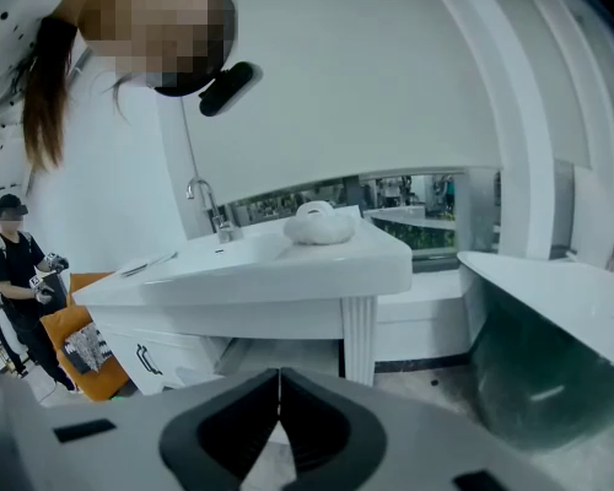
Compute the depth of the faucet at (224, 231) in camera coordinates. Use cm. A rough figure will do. I'd say 67 cm.
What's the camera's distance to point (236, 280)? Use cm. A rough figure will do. Estimated at 22 cm.
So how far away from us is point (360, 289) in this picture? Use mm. Roughly 199 mm.
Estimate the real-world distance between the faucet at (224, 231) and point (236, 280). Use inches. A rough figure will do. Just about 20 in.
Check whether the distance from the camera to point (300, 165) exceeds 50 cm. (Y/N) Y
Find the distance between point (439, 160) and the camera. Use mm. Point (439, 160) sits about 729 mm away.
